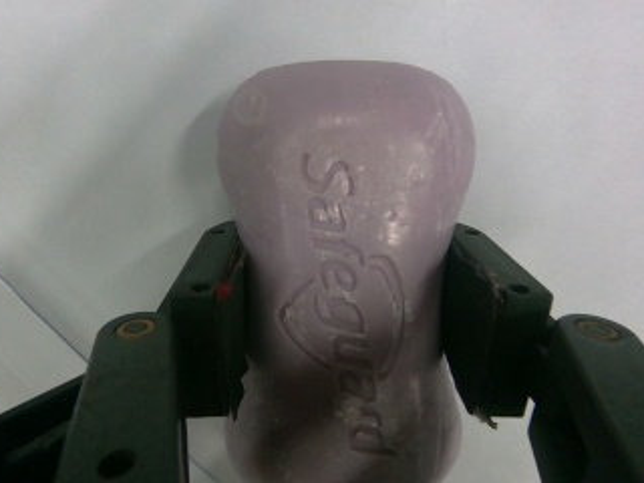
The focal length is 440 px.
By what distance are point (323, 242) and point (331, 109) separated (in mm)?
22

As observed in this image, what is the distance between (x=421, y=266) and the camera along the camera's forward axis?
0.079m

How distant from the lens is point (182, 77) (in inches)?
4.18

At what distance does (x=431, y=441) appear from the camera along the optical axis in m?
0.081

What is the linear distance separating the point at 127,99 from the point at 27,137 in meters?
0.028

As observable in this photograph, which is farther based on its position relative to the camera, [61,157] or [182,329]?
[61,157]

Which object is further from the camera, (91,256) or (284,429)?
(91,256)

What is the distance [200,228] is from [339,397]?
2.21 inches

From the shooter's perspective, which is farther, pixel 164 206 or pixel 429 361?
pixel 164 206

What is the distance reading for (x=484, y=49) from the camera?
0.109m

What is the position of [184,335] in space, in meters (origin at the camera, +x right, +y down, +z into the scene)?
(-0.022, 0.015, 0.069)

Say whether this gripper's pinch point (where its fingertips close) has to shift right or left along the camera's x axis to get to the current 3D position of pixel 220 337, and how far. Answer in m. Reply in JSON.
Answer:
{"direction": "left", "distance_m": 0.021}

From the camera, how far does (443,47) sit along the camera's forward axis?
109 millimetres

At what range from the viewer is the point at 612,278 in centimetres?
11.6

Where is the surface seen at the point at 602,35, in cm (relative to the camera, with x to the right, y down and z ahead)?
(6.9, -5.1, 11.1)

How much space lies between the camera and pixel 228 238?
8.8cm

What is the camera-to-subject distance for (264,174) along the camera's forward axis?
7.2 cm

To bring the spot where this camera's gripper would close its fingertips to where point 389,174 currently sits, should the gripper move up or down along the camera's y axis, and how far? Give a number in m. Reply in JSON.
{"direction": "up", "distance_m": 0.018}

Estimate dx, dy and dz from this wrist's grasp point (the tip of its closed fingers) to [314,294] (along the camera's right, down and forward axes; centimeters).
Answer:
(-0.6, 0.3, -3.7)

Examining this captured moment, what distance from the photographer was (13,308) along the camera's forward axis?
0.356 feet

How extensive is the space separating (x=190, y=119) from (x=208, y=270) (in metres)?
0.050

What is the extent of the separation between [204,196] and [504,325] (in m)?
0.075

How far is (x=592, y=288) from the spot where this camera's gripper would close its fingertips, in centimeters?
6.6

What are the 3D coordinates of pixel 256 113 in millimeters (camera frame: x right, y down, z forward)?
(-11, -22, 74)

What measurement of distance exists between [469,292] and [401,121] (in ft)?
0.106
